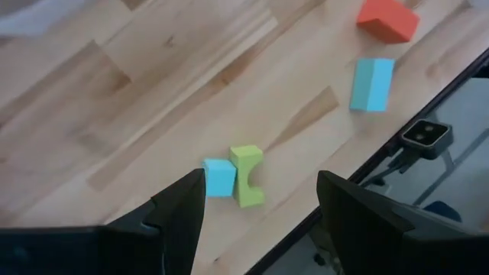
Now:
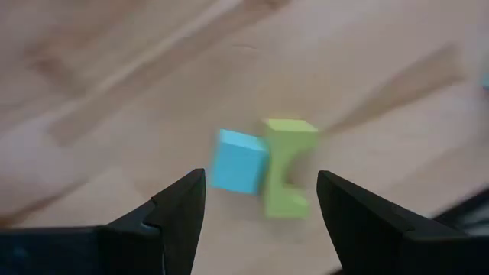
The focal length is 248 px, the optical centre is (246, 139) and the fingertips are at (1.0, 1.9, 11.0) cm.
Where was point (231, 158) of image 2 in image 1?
[217, 177]
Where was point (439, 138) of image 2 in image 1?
[333, 141]
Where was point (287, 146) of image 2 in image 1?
[248, 163]
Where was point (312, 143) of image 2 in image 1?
[261, 158]
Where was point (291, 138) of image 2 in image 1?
[249, 159]
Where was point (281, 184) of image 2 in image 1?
[248, 186]
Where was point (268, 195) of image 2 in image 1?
[241, 194]
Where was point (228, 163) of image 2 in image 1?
[215, 180]
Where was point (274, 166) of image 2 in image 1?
[241, 176]
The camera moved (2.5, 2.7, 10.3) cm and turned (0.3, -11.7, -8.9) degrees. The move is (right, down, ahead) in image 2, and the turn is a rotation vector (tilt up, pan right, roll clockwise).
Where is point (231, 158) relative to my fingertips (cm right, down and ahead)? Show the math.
Match in image 1: (217, 177)
Lens distortion: small
Without the rotation = (217, 177) rotated by (-0.3, 11.7, 8.9) degrees = (262, 177)
Shift in x = 262 − 231 = 31 px
Pixels from centre = 262 − 246 = 16 px
Depth = (focal length × move right − pixels from centre × move ahead) / shift = (248 × 2.5 − 16 × 10.3) / 31 = (620 − 164.8) / 31 = 455.2 / 31 = 14.7 cm
Right of the camera = (x − centre x) × depth / focal length = (231 − 246) × 14.7 / 248 = -0.9 cm
Down from the camera = (y − centre y) × depth / focal length = (158 − 139) × 14.7 / 248 = 1.1 cm
Offset = (right, down, depth) − fingertips = (-0.9, 1.1, 14.7) − (1.0, 1.9, 11.0) = (-1.9, -0.8, 3.7) cm
Between the fingers? no
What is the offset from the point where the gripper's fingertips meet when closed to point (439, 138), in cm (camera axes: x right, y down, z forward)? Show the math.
Match in image 1: (333, 141)
Lens distortion: small
Without the rotation = (333, 141) rotated by (-0.3, 11.7, 8.9) degrees = (393, 162)
Shift in x = 393 − 439 = -46 px
Pixels from centre = 393 − 246 = 147 px
Depth = (focal length × move right − pixels from centre × move ahead) / shift = (248 × 2.5 − 147 × 10.3) / (-46) = (620 − 1514.1) / (-46) = -894.1 / (-46) = 19.4 cm
Right of the camera ≈ 15.4 cm
Down from the camera ≈ -0.1 cm
Offset = (right, down, depth) − fingertips = (15.4, -0.1, 19.4) − (1.0, 1.9, 11.0) = (14.4, -2.0, 8.4) cm
Between the fingers? no
